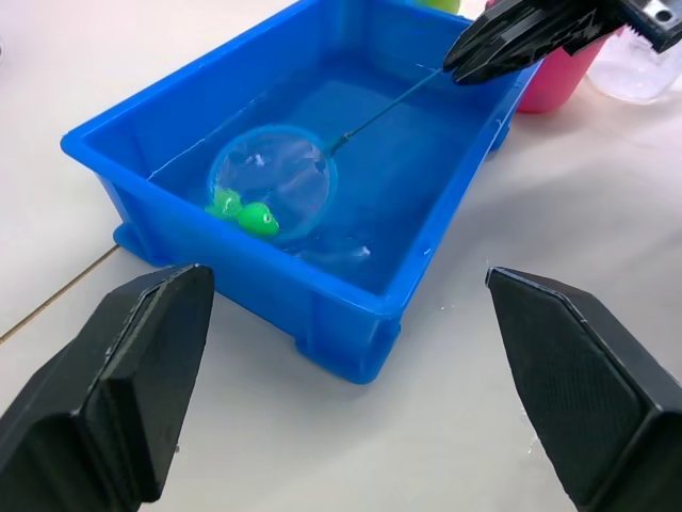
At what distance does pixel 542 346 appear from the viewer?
0.246 ft

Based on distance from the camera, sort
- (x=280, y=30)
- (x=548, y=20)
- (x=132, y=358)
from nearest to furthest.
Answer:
(x=132, y=358), (x=548, y=20), (x=280, y=30)

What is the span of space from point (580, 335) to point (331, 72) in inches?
13.53

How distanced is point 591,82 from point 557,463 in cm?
46.4

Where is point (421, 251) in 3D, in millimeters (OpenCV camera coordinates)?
(36, -2, 183)

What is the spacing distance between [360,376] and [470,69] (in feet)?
0.542

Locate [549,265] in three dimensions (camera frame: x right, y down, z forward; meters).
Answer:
(0.142, 0.006, 0.281)

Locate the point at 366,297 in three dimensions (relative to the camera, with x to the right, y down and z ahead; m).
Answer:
(0.010, 0.016, 0.163)

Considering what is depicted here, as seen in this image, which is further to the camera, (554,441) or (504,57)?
(504,57)

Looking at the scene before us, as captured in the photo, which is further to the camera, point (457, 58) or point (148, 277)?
point (457, 58)

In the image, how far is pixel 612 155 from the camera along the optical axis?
0.361 m

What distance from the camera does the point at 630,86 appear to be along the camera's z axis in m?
0.399

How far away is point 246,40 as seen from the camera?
27.2 cm

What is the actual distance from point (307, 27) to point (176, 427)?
32.3cm

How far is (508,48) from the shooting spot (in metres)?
0.201

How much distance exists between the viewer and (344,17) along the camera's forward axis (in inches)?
13.55

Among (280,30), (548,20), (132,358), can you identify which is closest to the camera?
(132,358)

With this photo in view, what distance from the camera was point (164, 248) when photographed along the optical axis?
0.226 meters

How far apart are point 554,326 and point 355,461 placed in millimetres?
152

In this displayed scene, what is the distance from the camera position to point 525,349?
0.265 ft

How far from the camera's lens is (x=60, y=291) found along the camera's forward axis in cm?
23.4

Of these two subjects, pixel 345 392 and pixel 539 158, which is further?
pixel 539 158

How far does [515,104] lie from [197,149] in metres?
0.197
